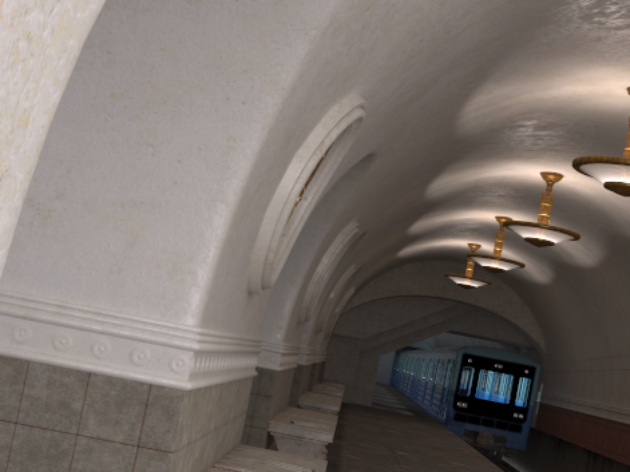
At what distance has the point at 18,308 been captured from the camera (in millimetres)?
4897

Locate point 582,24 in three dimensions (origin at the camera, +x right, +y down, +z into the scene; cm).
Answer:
(188, -149, 831)

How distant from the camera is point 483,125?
37.7ft

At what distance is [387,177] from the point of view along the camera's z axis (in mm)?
11558

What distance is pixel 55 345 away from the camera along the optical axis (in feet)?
16.0

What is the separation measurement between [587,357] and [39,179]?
2047cm

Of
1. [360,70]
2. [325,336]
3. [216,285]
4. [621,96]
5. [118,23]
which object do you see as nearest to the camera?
[118,23]

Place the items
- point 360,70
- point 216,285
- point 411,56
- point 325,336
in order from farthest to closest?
point 325,336 > point 411,56 > point 360,70 > point 216,285

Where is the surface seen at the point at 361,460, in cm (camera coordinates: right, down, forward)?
(57, 274, 1437)

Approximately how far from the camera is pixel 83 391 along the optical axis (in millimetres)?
4863

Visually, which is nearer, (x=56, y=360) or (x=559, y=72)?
(x=56, y=360)

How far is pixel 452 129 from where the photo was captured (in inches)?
435

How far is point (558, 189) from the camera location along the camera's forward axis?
52.8 ft

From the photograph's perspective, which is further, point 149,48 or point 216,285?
point 216,285

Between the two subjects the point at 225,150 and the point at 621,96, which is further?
the point at 621,96

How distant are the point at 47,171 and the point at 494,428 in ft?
84.6

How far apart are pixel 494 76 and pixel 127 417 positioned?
5339 millimetres

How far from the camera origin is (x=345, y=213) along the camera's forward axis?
11088mm

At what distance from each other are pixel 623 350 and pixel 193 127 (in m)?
17.2

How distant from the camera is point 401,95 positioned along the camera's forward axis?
7912 millimetres

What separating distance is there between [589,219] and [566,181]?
2.13 meters

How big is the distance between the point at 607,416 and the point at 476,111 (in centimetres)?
1270

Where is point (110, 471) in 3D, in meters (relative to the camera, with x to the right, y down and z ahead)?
(-0.83, 0.95, 4.83)
